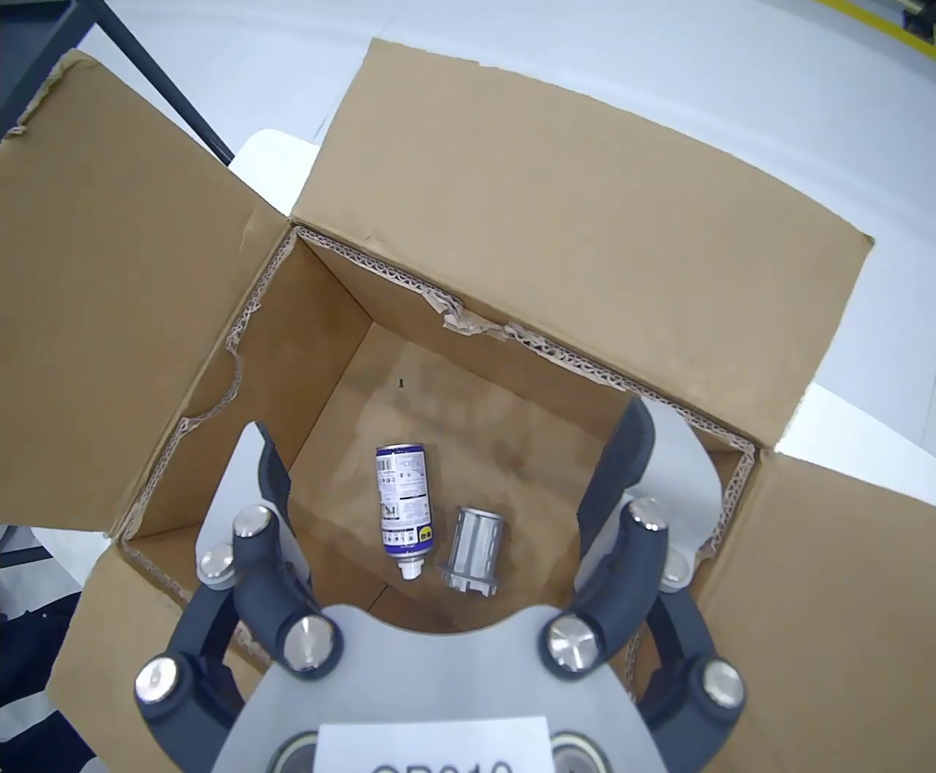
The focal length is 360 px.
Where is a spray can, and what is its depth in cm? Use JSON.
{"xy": [404, 506], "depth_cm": 30.1}
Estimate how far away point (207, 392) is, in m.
0.230
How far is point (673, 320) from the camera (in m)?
0.180
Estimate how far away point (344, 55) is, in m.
1.153
